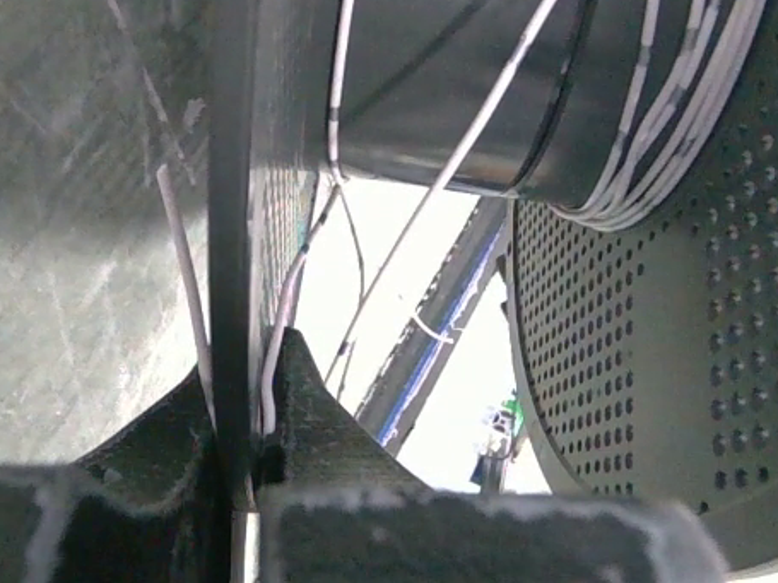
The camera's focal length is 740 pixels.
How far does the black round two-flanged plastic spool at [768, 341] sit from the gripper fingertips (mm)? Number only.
120
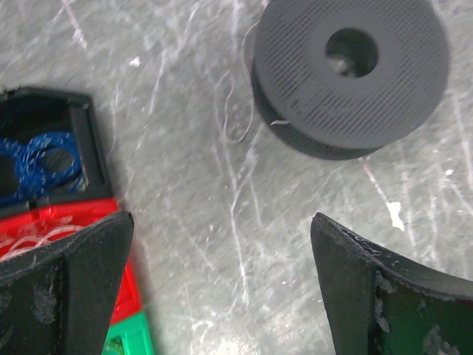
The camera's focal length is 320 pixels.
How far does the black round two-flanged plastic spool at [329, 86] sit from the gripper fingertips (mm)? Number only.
223
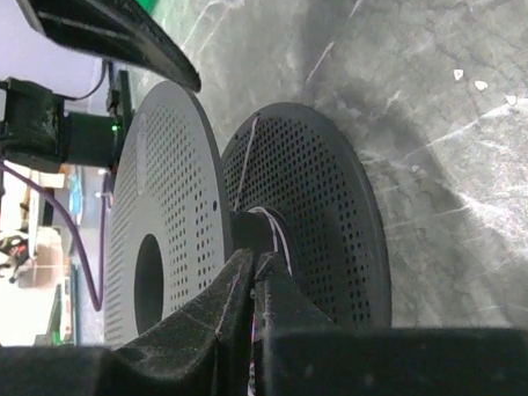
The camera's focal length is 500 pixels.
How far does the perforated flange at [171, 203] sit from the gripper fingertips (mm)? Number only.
74
